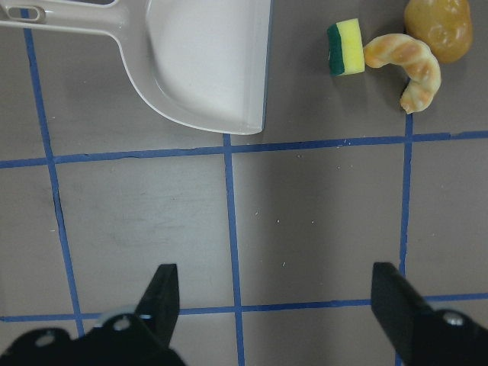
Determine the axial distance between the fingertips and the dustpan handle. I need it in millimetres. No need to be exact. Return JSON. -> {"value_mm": 241}
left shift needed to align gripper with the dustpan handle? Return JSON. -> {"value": true}
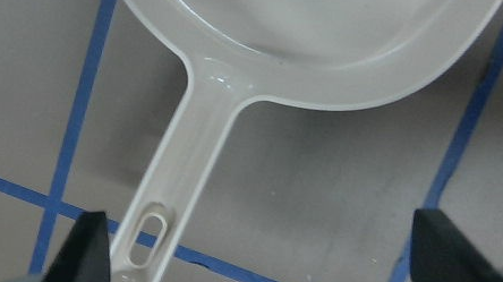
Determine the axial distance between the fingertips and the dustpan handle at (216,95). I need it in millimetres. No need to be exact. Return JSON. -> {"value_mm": 126}
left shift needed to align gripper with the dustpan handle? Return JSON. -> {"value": true}
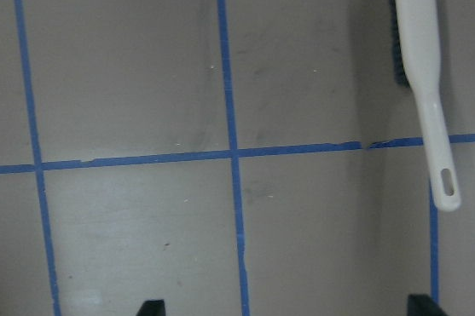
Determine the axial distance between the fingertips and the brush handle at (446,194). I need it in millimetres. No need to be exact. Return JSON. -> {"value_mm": 235}
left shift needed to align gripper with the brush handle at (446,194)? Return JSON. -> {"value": false}
